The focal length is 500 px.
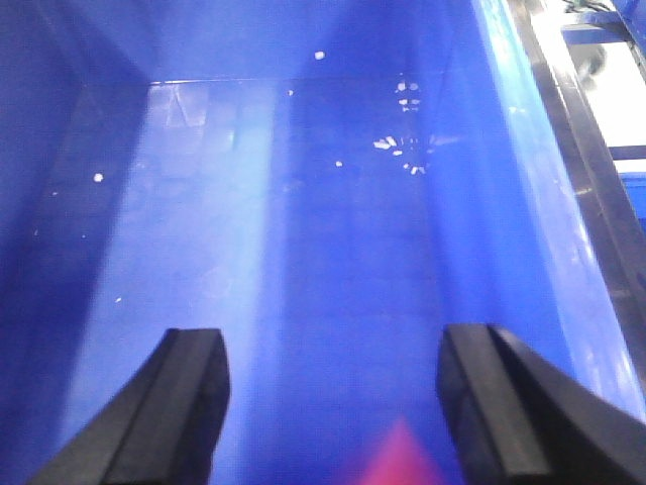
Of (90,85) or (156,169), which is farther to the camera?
(90,85)

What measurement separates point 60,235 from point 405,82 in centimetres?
32.3

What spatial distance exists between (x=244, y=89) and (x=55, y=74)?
161 mm

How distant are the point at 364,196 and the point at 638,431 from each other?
1.084 feet

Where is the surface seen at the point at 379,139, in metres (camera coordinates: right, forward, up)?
(0.049, 0.433, 0.075)

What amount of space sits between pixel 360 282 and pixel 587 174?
0.675 ft

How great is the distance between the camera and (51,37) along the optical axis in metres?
0.43

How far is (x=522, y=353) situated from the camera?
3.85 inches

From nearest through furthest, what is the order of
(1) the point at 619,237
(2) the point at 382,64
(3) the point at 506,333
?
(3) the point at 506,333 → (1) the point at 619,237 → (2) the point at 382,64

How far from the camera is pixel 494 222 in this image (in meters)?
0.24

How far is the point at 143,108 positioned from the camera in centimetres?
46.2

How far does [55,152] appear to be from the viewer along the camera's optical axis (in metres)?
0.43

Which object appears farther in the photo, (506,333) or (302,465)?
(302,465)

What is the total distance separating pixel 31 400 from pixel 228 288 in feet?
0.46

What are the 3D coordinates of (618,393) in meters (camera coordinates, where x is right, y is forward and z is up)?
(0.086, 0.147, -0.049)

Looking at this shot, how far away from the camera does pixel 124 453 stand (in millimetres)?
75

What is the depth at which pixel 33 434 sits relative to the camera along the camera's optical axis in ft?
1.01

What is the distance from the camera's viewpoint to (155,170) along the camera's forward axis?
42.1 cm

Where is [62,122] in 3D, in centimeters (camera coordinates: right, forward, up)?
(-22.7, 44.0, 9.0)

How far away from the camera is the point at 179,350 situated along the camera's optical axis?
0.10 metres

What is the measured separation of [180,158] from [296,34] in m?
0.15

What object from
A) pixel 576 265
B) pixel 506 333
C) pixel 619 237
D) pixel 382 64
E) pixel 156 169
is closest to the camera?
pixel 506 333

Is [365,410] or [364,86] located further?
[364,86]
